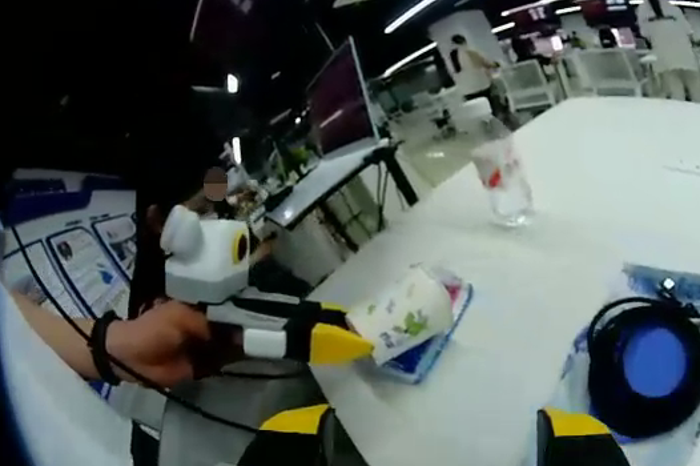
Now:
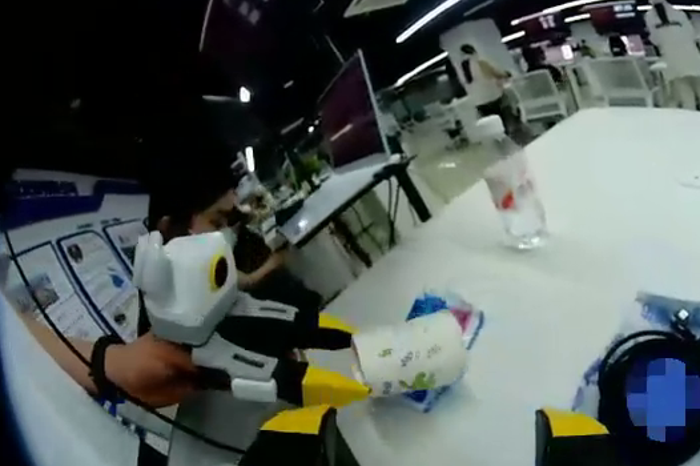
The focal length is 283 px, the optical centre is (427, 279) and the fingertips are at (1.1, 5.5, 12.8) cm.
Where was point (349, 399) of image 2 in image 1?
[352, 354]
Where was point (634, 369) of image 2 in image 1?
[622, 335]
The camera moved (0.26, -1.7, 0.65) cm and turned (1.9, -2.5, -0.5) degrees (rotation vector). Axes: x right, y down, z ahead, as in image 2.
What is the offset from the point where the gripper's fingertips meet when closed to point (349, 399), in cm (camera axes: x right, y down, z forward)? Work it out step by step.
Same point in image 1: (352, 354)
Lens distortion: too large to triangulate
Depth by eye: about 17.9 cm
Right of the camera: about -5.4 cm
Down from the camera: about 8.3 cm
Offset = (right, down, depth) - fingertips = (-5.4, 8.3, 17.9) - (1.1, 5.5, 12.8) = (-6.5, 2.8, 5.1) cm
Between the fingers? no
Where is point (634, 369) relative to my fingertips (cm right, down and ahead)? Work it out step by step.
Same point in image 1: (622, 335)
Lens distortion: too large to triangulate
Depth by eye: about 16.2 cm
Right of the camera: about 15.4 cm
Down from the camera: about 6.7 cm
Offset = (right, down, depth) - fingertips = (15.4, 6.7, 16.2) - (1.1, 5.5, 12.8) = (14.3, 1.2, 3.4) cm
Between the fingers? no
